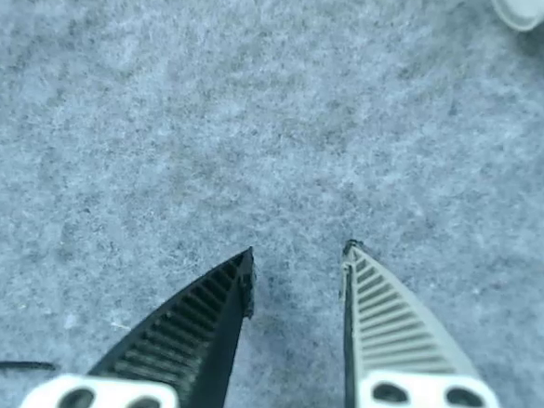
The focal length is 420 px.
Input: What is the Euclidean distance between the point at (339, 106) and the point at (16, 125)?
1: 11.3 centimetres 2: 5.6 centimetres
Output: 1
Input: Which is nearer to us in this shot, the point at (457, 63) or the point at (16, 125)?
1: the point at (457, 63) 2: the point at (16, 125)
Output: 1
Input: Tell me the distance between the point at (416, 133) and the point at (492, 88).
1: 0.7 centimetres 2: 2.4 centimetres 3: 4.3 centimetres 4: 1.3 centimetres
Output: 2
